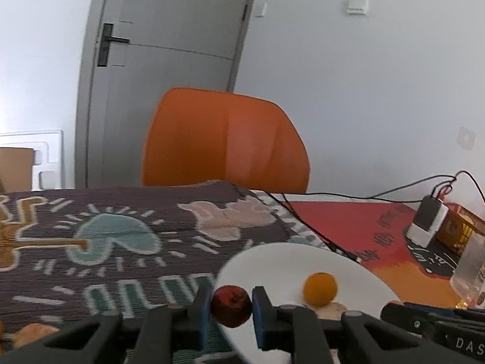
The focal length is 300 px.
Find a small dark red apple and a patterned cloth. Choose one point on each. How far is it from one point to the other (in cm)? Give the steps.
Small dark red apple: pixel (231, 306), depth ≈ 12.5 cm
Patterned cloth: pixel (56, 236), depth ≈ 32.3 cm
Difference across the image ≈ 21.9 cm
Depth difference = 32.3 - 12.5 = 19.8 cm
Distance = sqrt(difference across the image^2 + depth difference^2) = sqrt(21.9^2 + 19.8^2) = 29.5 cm
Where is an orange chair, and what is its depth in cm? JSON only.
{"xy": [224, 143], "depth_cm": 80.7}
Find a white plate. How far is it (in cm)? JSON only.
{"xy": [277, 263], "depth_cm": 33.3}
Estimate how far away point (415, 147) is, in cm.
76.5
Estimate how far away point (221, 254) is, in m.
0.368
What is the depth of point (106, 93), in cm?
138.6
